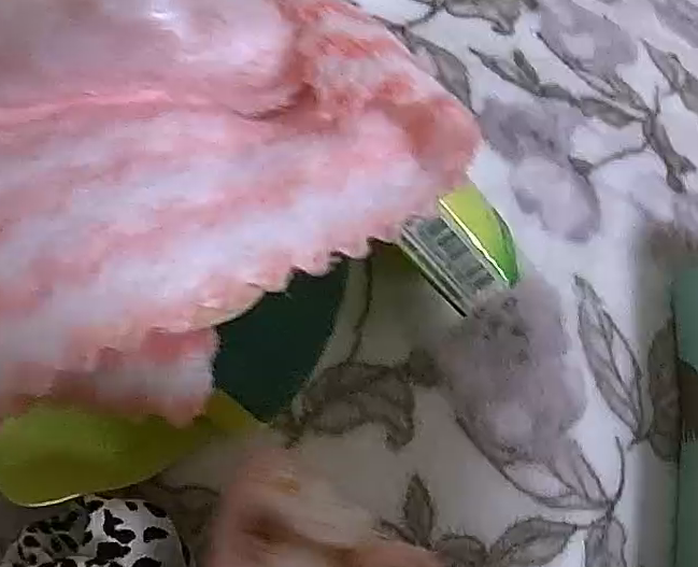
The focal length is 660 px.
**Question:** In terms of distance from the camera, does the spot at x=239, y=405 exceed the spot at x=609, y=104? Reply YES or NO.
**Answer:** NO

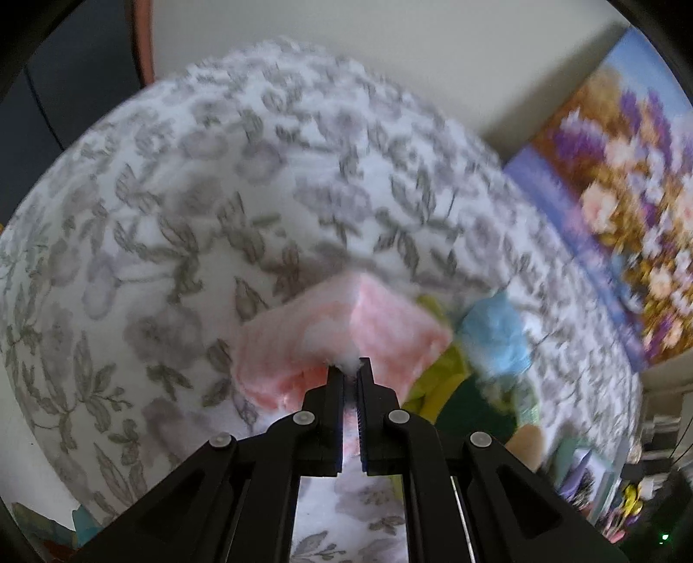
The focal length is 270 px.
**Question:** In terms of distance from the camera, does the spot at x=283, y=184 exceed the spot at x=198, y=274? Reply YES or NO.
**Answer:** YES

